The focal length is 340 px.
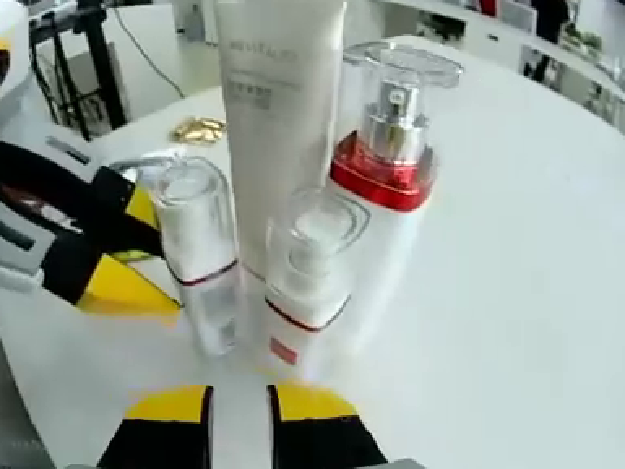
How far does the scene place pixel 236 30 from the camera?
0.115 m

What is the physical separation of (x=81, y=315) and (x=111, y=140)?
0.273m

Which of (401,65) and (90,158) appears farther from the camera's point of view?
(90,158)

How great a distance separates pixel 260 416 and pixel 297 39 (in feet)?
0.600

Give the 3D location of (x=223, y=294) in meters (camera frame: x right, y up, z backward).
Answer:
(-0.040, -0.028, -0.151)

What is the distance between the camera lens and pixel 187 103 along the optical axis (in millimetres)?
456

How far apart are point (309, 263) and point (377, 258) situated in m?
0.032

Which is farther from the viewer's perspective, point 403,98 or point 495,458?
point 495,458

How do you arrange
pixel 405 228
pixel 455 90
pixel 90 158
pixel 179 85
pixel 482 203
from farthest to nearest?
pixel 179 85 → pixel 455 90 → pixel 482 203 → pixel 90 158 → pixel 405 228

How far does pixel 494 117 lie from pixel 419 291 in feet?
1.386

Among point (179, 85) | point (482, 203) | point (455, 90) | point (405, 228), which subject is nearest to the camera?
point (405, 228)

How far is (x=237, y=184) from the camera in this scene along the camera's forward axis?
162mm

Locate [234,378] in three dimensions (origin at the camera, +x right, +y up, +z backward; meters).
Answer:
(-0.043, -0.085, -0.185)

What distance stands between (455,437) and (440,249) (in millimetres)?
152

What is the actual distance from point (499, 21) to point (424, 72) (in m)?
3.378

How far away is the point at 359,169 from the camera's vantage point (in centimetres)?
11.7

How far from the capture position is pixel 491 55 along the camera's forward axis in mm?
1779

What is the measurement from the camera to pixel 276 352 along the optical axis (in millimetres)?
150

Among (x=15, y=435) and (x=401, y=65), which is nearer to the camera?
(x=401, y=65)

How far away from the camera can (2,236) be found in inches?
3.84

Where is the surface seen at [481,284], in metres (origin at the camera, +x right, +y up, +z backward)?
(0.138, -0.039, -0.252)

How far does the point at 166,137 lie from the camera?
0.381 m

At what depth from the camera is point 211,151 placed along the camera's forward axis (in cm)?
35.8
